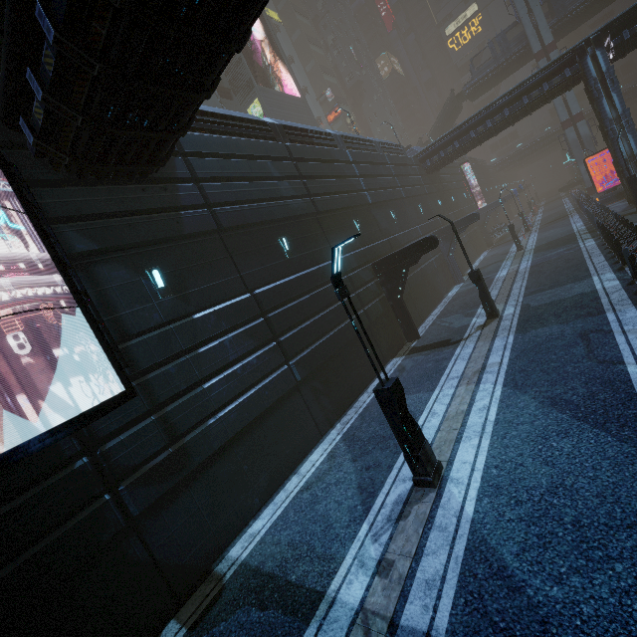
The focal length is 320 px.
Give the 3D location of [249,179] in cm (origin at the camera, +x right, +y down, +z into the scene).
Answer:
(-278, -558, 1280)

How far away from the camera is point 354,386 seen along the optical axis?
45.8ft

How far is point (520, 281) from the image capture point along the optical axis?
19.3m

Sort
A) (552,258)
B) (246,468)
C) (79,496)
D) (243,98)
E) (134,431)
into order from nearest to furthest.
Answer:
(79,496) → (134,431) → (246,468) → (552,258) → (243,98)

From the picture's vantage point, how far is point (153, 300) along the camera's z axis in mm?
8805

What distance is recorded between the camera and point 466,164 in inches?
1842

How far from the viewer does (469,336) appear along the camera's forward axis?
573 inches

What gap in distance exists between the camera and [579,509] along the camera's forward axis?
5.14 m

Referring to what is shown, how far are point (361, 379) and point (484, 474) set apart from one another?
7.91m

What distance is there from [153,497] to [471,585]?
6571mm

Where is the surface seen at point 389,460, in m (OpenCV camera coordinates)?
(1.94, 3.86, 8.67)

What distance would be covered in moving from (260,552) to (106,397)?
16.9 feet

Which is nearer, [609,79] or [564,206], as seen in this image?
[609,79]

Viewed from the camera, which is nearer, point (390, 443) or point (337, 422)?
point (390, 443)

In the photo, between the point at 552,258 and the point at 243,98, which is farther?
the point at 243,98

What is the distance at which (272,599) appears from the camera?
6.23 meters

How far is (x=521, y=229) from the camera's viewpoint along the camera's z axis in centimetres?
4284

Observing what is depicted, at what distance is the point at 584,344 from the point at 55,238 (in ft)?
47.4

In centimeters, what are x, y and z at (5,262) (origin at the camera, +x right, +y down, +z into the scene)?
(-651, -117, 663)

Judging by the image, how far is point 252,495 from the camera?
921 cm

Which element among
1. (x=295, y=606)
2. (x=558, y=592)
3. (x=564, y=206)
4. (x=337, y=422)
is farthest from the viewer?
(x=564, y=206)

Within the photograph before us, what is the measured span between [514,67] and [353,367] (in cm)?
5331

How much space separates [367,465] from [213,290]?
7.05m
